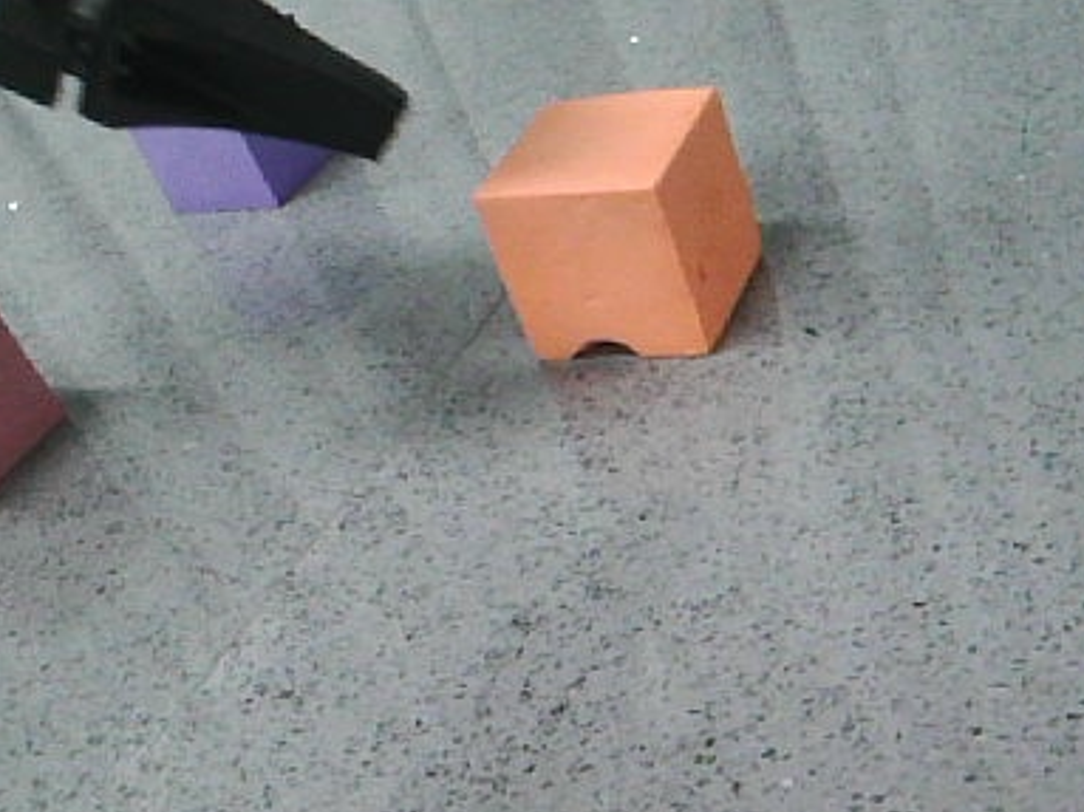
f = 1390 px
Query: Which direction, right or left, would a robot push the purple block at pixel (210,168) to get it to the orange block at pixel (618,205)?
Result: right
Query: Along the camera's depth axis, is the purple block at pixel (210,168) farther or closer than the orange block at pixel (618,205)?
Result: farther
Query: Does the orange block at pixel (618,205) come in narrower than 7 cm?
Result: nope
